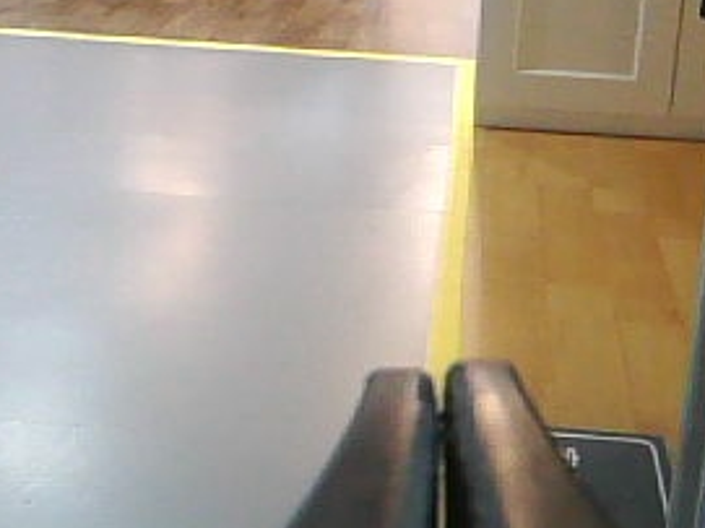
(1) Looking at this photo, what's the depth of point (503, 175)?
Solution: 2.89 meters
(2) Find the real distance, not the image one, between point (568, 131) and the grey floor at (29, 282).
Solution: 1.42 meters
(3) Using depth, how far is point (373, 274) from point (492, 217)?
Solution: 0.39 meters
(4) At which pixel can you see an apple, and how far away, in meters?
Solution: not in frame
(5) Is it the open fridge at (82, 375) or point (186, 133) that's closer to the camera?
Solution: not visible
